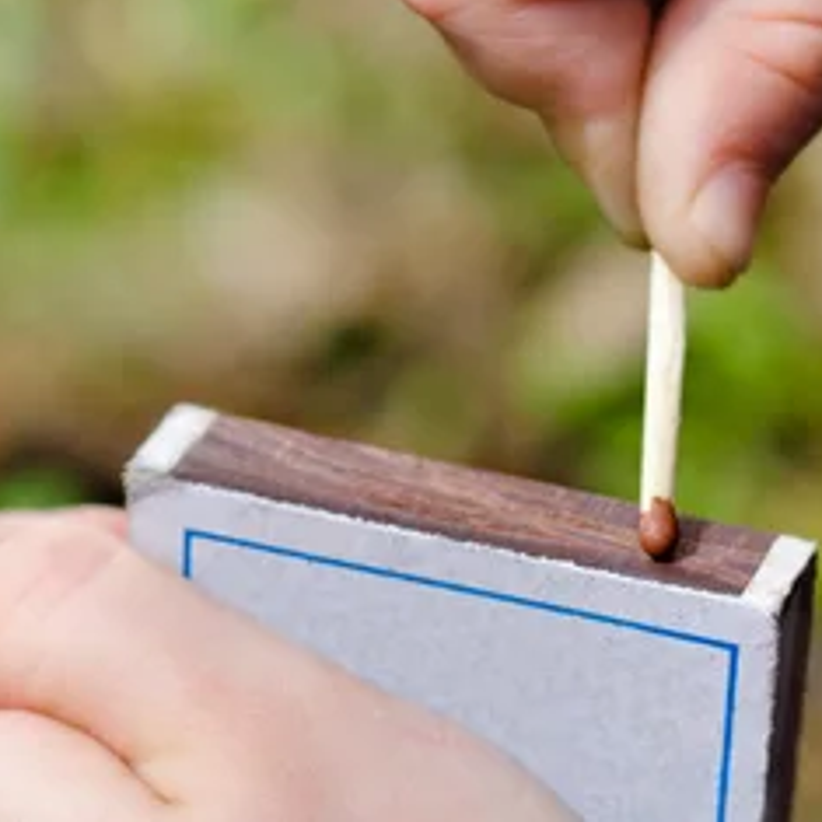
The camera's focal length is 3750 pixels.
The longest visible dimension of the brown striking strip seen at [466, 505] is 0.044 m.
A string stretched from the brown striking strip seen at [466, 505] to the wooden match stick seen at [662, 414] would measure 0.016 m.
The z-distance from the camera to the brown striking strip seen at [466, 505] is 0.284 m.
